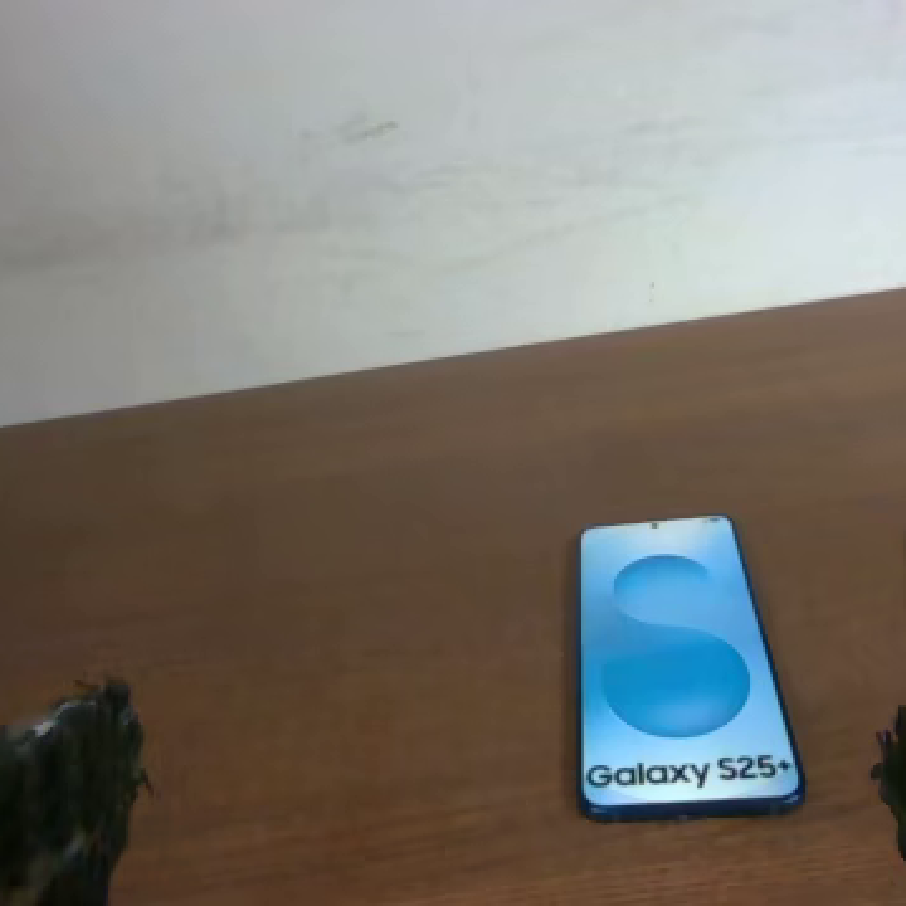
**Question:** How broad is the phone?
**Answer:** Roughly 7.5 centimeters.

